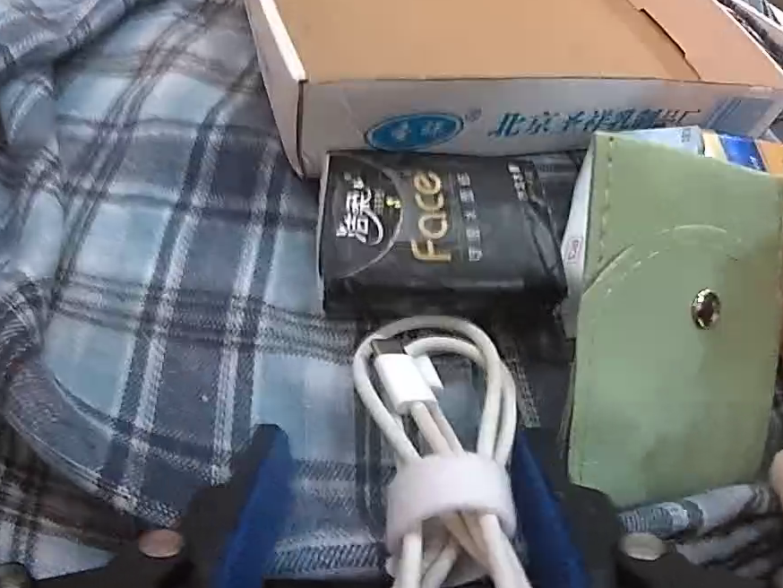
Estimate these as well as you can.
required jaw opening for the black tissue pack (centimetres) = 6.3
